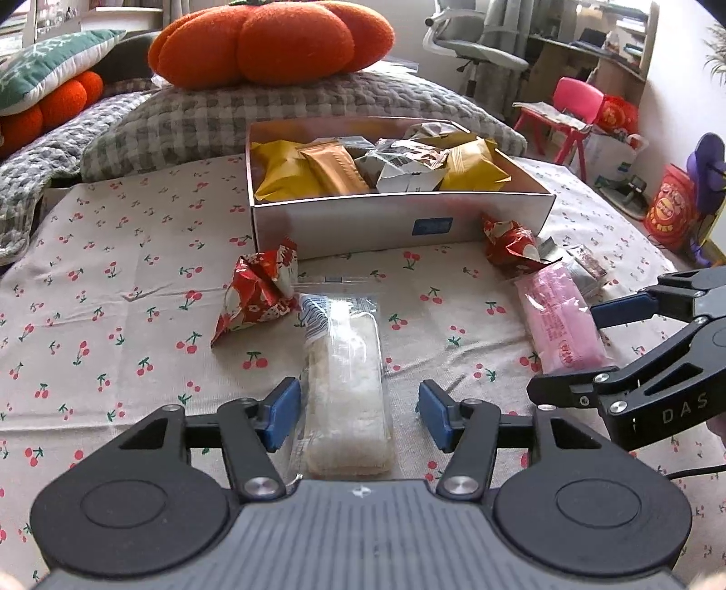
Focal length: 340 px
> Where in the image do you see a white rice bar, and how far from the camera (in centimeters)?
(346,386), 14.1 cm
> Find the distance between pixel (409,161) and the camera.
Approximately 26.3 cm.
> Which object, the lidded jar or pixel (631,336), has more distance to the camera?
No lidded jar in view, so I can't say.
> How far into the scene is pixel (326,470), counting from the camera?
About 12.5 cm.
